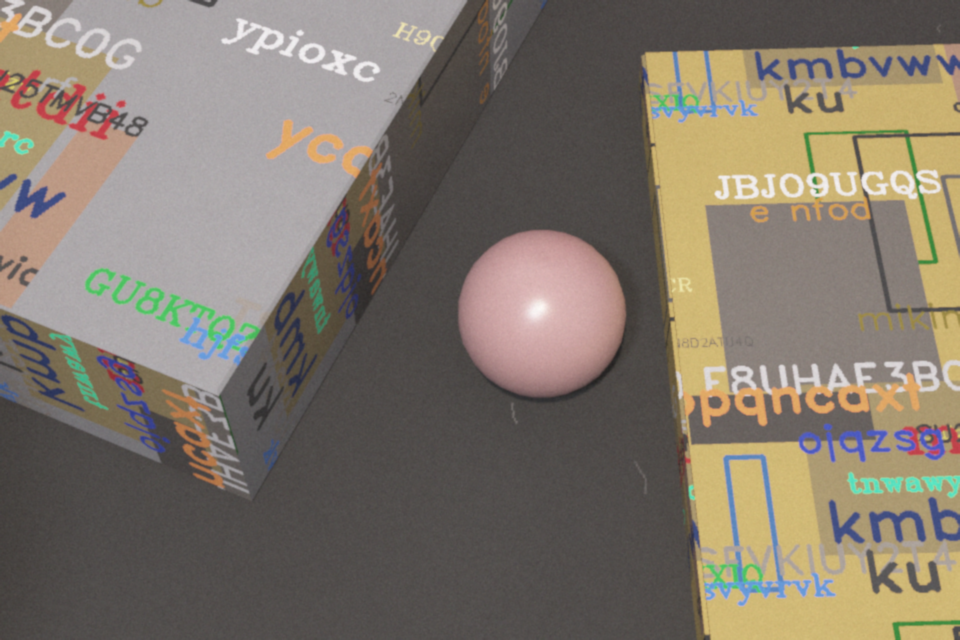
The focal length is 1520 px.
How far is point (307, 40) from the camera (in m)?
0.368
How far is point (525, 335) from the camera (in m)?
0.342
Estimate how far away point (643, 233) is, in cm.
39.8
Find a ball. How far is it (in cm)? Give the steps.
Pixel: (541, 313)
Endpoints: (483, 373), (600, 255)
Apparent size = √((600 − 483)² + (373 − 255)²) = 166 px
Actual size ≈ 3.8 cm
Distance = focal length × actual size / apparent size = 1520 × 3.8 / 166 = 34.8 cm
